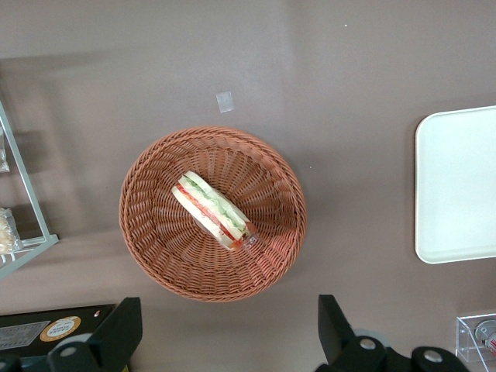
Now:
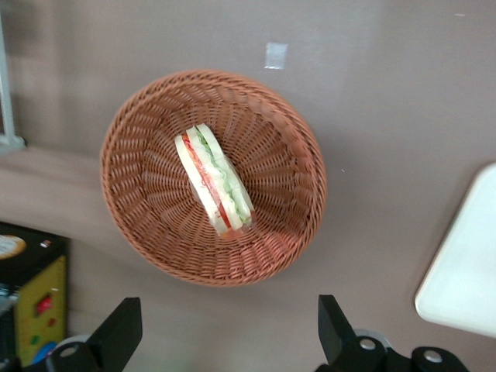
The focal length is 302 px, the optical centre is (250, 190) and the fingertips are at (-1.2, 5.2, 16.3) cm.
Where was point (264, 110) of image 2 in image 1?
[231, 144]
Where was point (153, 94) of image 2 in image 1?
[144, 162]
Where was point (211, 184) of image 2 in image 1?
[209, 212]
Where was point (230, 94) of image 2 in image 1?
[201, 142]
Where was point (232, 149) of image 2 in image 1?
[218, 182]
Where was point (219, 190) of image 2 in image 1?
[217, 215]
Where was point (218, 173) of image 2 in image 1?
[212, 203]
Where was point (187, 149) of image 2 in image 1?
[183, 194]
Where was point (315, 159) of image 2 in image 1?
[281, 166]
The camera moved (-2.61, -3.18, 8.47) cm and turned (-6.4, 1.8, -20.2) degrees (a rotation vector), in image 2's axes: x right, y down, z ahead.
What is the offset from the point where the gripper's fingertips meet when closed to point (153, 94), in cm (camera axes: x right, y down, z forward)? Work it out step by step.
Match in image 1: (144, 162)
Lens distortion: small
With the camera's turn undone = (144, 162) rotated by (6.4, -1.8, 20.2) degrees = (154, 90)
Disparity in y = 90 - 94 = -4 px, too small to triangulate
Estimated depth ≈ 35.1 cm
Right of the camera = (x - centre x) * depth / focal length = (153 - 250) * 35.1 / 302 = -11.3 cm
Down from the camera = (y - centre y) * depth / focal length = (94 - 190) * 35.1 / 302 = -11.2 cm
From the fingertips = (right, down, depth) - fingertips = (-11.3, -11.2, 35.1) - (-1.2, 5.2, 16.3) = (-10.1, -16.4, 18.8) cm
Would the fingertips close on that exact spot? no
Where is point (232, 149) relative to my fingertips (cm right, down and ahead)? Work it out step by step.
Match in image 1: (218, 182)
Lens distortion: small, but the parallax is too slight for a reliable depth
Estimated depth ≈ 41.0 cm
Right of the camera = (x - centre x) * depth / focal length = (232 - 250) * 41.0 / 302 = -2.4 cm
Down from the camera = (y - centre y) * depth / focal length = (149 - 190) * 41.0 / 302 = -5.6 cm
From the fingertips = (right, down, depth) - fingertips = (-2.4, -5.6, 41.0) - (-1.2, 5.2, 16.3) = (-1.2, -10.8, 24.7) cm
Would the fingertips close on that exact spot? no
